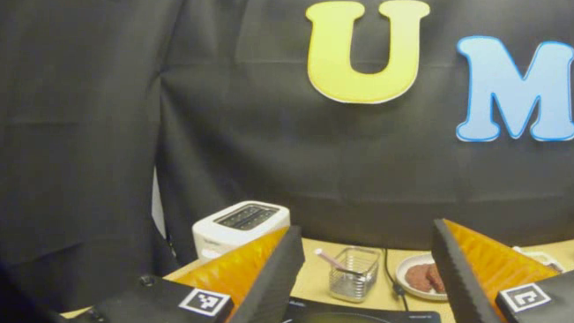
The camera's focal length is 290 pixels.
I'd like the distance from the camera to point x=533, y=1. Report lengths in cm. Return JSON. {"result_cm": 45.4}
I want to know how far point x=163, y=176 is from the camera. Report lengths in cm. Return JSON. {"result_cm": 99.1}
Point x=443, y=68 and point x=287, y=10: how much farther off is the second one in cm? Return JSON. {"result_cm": 14.1}
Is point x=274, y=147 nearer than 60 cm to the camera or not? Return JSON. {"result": false}
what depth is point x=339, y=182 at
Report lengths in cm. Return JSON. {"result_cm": 76.3}
